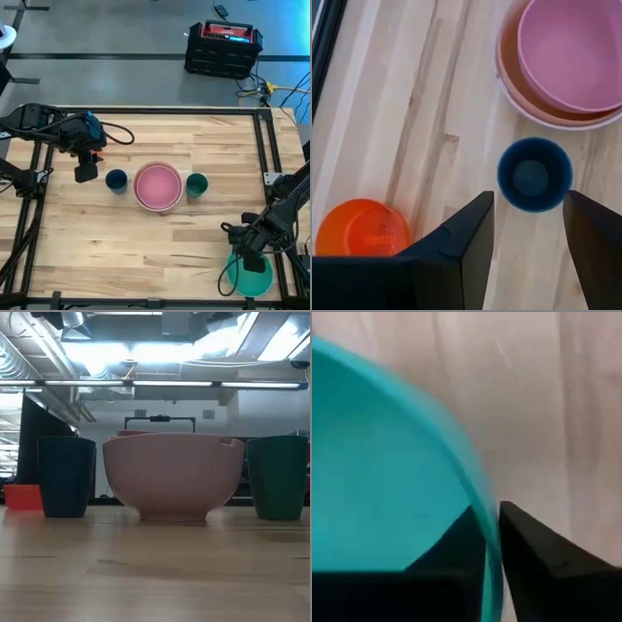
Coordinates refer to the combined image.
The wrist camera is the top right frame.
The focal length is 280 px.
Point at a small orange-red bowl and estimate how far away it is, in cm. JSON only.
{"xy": [361, 228], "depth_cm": 40.1}
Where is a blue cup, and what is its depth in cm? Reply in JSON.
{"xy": [534, 176], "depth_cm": 38.2}
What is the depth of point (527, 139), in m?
0.298
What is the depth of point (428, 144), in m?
0.408
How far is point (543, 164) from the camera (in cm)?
38.0
